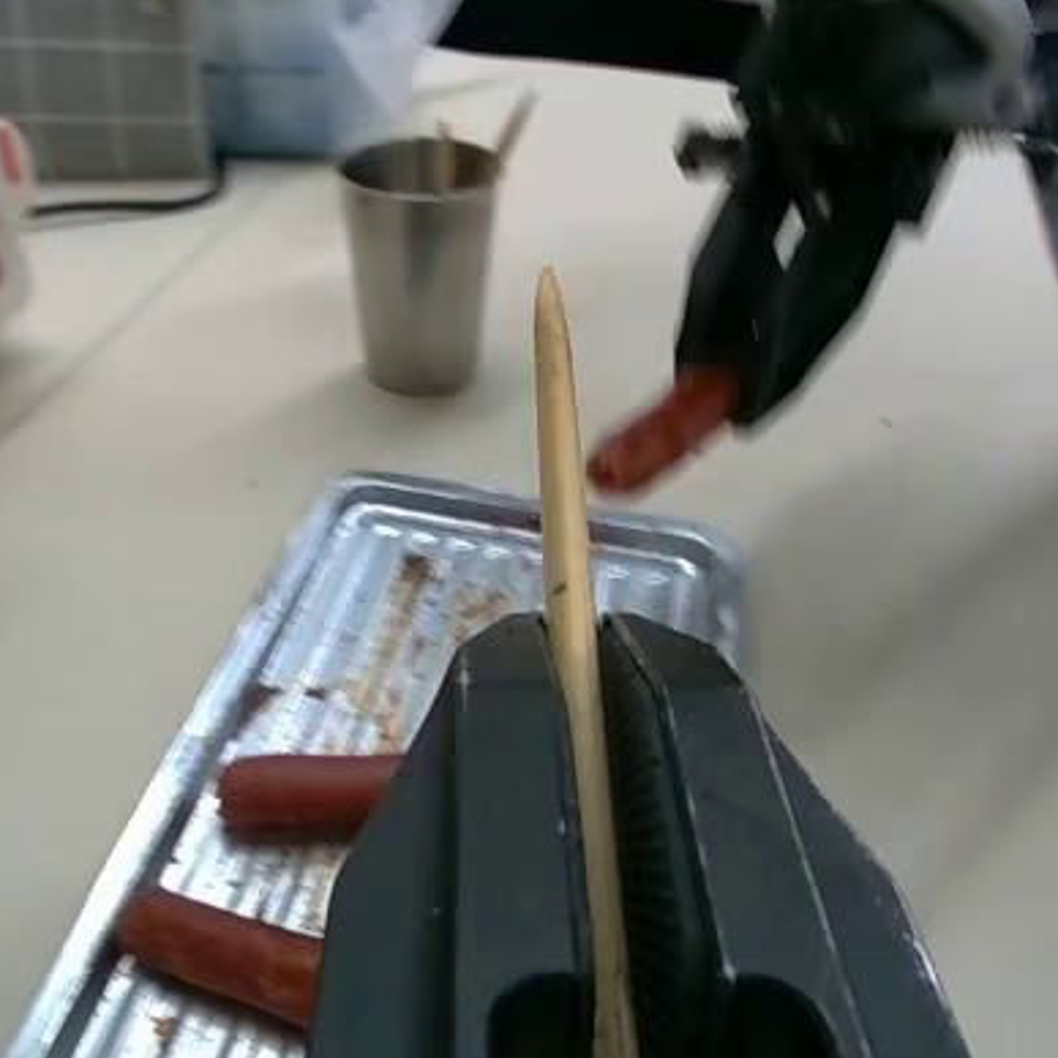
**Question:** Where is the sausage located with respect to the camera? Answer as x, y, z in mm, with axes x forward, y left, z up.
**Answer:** [231, 53, -78]

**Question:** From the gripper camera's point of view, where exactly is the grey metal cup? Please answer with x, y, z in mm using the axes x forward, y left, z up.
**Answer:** [388, 22, 126]

